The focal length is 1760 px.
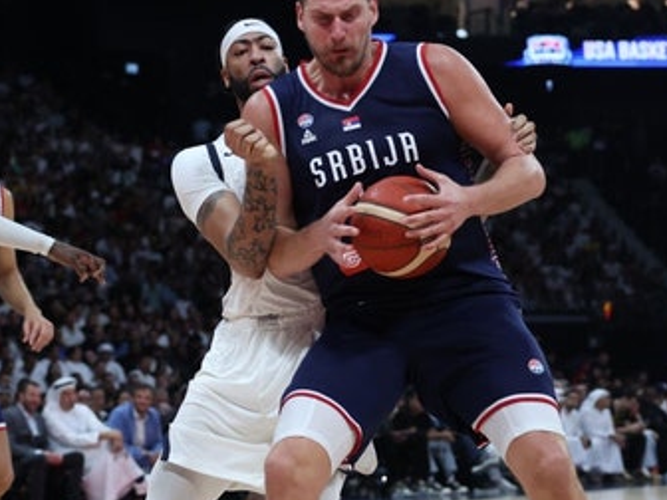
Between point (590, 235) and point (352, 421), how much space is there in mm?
31583

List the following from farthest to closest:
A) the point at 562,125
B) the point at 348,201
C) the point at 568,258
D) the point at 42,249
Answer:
the point at 562,125 > the point at 568,258 > the point at 42,249 > the point at 348,201

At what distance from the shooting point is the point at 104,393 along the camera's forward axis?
17.5 metres

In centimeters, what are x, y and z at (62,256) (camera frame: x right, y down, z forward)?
(-104, 3, 671)

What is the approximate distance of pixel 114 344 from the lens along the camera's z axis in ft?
69.3

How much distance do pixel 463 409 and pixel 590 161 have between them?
3551 centimetres

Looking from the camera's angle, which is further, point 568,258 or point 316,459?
point 568,258

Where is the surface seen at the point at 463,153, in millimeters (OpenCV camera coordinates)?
(370, -274, 5053)

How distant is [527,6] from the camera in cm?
4041

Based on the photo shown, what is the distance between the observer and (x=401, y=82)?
4874 millimetres

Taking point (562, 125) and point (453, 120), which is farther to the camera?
point (562, 125)

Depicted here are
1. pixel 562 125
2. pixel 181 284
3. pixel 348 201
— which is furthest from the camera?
pixel 562 125

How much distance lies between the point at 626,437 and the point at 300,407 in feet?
61.4

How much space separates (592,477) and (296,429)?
18.3 metres

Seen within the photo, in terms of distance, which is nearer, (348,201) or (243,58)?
(348,201)

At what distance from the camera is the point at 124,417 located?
1668cm

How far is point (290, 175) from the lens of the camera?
4.92m

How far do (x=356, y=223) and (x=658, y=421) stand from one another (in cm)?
1982

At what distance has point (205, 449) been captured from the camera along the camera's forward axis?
18.1 feet

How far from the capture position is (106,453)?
1614 cm

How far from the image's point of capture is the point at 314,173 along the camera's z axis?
4.85 m

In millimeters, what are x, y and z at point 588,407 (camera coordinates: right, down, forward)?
(3203, 1986, 22316)

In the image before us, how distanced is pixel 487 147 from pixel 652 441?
19.0m
